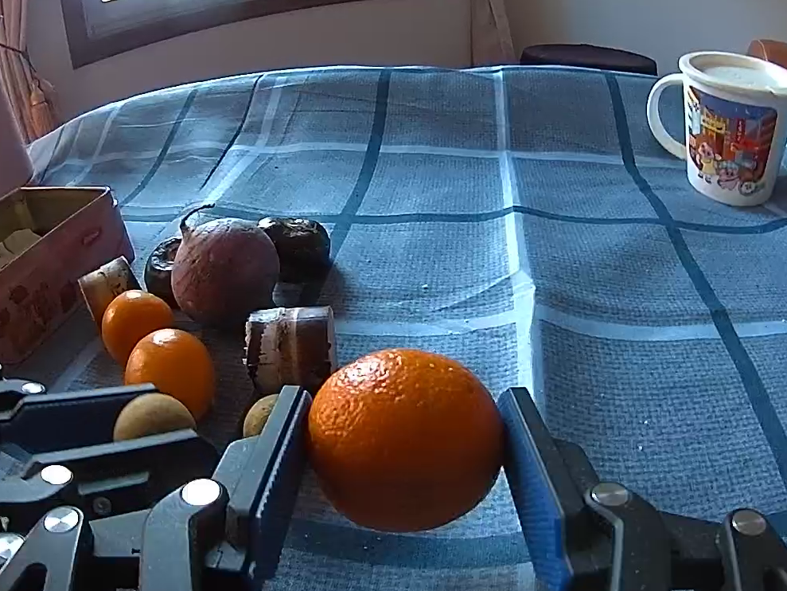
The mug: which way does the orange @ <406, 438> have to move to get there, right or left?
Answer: right
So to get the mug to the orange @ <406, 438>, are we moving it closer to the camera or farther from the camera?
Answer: closer
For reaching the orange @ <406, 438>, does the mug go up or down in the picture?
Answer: down
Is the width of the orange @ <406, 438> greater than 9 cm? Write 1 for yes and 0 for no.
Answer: 0
